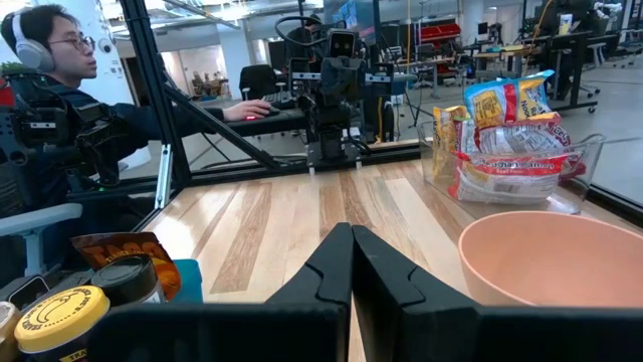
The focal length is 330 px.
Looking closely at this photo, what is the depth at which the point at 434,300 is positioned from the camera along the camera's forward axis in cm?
5.9

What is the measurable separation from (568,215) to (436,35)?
555.6 cm

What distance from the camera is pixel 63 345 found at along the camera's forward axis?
201 millimetres

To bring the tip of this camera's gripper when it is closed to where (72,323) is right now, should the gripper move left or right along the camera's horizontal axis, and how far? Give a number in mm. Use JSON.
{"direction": "left", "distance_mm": 168}

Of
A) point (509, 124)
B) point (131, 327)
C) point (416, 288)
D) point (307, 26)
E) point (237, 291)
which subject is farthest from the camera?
point (307, 26)

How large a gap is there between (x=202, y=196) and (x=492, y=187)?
1.826ft

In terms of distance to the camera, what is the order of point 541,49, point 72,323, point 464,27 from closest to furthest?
1. point 72,323
2. point 541,49
3. point 464,27

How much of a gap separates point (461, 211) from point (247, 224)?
0.35m

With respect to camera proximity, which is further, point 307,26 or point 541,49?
point 541,49

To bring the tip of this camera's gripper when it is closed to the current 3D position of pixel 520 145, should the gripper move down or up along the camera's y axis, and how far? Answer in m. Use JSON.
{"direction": "up", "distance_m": 0.070}

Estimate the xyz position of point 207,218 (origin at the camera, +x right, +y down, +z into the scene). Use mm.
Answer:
(-209, 65, 594)

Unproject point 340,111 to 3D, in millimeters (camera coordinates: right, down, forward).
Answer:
(39, -158, 719)

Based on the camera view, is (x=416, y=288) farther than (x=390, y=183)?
No

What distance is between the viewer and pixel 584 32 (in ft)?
13.55

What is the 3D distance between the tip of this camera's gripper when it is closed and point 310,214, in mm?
450

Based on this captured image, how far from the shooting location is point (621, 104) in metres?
4.39

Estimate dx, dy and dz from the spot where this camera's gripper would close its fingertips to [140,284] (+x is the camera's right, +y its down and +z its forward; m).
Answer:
(-0.153, 0.060, 0.144)

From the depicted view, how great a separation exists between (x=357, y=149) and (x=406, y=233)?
352 millimetres

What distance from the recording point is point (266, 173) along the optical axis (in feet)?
2.52

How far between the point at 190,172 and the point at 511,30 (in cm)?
579.6

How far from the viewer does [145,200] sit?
80.6cm

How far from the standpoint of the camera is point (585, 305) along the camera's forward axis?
0.29 meters

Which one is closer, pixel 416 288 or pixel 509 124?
pixel 416 288

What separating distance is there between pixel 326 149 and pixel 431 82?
17.162 feet

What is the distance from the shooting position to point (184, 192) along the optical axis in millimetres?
738

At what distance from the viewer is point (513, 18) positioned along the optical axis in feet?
16.21

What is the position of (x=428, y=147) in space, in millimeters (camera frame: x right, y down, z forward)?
(210, -71, 643)
